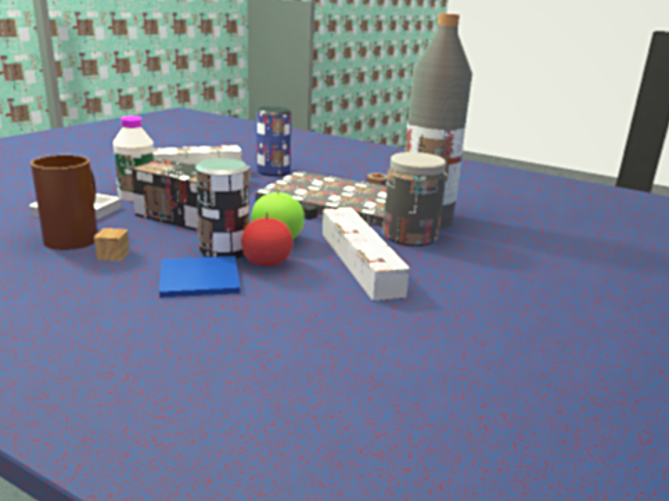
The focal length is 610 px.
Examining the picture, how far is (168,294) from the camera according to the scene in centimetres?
70.7

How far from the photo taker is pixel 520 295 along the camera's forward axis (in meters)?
0.76

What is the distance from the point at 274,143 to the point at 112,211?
33.3 cm

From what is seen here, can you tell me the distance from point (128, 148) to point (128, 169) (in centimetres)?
3.4

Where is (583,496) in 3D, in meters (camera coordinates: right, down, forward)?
(0.186, 0.183, 0.449)

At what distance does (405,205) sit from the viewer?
86.1cm

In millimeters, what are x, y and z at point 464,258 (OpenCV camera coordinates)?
(183, 11, 858)

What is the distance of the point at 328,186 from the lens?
1.08 metres

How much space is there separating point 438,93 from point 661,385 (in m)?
0.49

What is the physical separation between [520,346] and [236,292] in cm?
32.6

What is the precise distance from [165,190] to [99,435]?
0.48 metres

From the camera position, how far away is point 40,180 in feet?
2.57

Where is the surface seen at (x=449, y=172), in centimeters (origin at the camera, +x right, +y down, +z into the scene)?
(17.4, -11.8, 92.7)

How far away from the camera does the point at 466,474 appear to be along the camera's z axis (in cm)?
46.5

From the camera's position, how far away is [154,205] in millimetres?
922

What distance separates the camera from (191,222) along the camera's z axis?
35.42 inches

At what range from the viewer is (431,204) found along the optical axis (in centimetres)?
86.2

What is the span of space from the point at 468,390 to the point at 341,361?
4.92 inches
